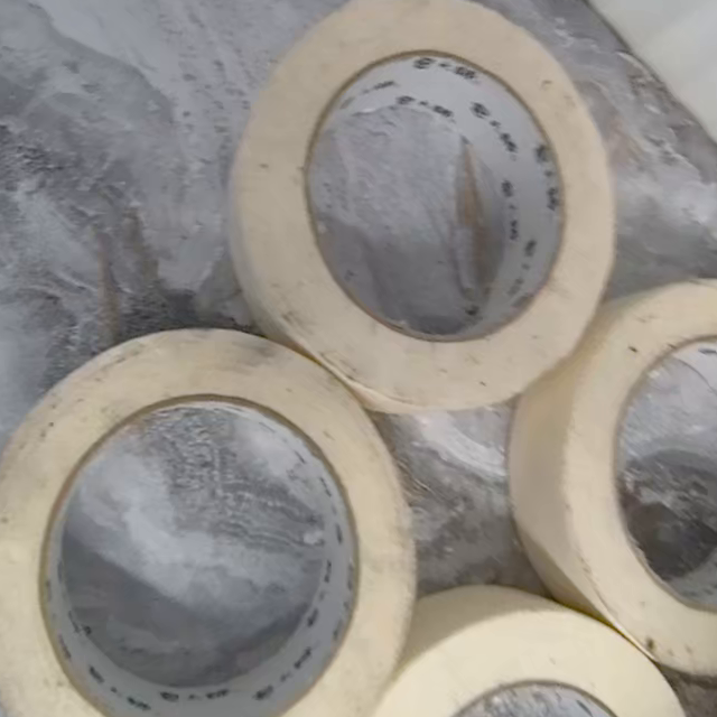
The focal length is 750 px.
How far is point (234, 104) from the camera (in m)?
0.241
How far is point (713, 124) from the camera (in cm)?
27.3
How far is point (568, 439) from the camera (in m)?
0.221
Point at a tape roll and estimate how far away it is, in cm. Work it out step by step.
Location: (416, 47)
Edge pixels: (263, 88), (590, 319)
Span in pixels = √((590 - 263)² + (319 - 88)²) = 400 px
Physical span ≈ 11.3 cm
Distance from the camera = focal length × physical span / span in pixels = 750 × 11.3 / 400 = 21.2 cm
